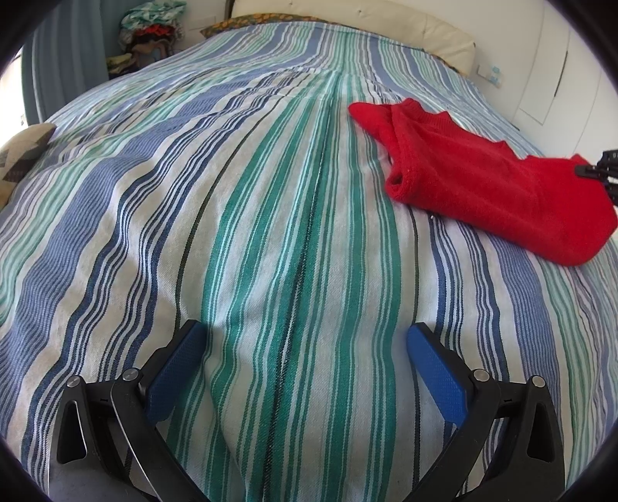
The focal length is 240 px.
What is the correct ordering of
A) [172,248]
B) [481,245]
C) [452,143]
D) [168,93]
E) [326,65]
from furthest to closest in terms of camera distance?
[326,65]
[168,93]
[452,143]
[481,245]
[172,248]

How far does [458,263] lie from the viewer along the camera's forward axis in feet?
0.383

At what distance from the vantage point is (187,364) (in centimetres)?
7.6

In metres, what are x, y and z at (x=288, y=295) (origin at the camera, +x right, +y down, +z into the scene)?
(-0.007, 0.016, 0.097)

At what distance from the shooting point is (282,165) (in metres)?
0.147

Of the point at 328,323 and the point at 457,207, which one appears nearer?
the point at 328,323

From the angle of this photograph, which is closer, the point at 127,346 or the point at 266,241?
the point at 127,346

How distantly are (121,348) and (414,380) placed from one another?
0.410 feet

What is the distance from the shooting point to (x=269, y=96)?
0.241 meters

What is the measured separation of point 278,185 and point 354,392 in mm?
114

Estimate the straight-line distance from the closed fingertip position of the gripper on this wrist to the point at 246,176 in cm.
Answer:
9.2

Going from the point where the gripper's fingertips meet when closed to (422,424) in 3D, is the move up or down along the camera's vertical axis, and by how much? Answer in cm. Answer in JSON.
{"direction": "down", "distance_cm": 3.3}

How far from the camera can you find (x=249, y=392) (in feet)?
0.244

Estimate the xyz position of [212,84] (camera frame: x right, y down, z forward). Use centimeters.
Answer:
(-15.0, -27.7, 28.5)

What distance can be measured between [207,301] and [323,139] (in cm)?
15.5

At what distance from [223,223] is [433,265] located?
0.113 m

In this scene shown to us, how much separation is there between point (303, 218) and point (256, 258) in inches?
1.32

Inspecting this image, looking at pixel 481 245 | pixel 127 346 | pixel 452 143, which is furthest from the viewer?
pixel 452 143

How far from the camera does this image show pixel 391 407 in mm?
75

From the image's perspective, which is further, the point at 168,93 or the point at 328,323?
the point at 168,93

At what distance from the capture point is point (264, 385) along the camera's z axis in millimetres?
76

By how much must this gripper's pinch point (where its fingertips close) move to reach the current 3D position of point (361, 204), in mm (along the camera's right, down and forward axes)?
(33, -66, 4)

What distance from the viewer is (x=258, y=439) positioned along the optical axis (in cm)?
6.4

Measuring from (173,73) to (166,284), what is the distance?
63.1 cm

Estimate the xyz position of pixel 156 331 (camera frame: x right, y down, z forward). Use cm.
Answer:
(-6.3, 3.1, 8.2)

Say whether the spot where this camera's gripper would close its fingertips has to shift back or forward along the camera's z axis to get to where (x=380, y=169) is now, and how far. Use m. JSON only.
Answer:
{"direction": "forward", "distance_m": 0.033}

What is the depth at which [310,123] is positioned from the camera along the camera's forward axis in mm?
197
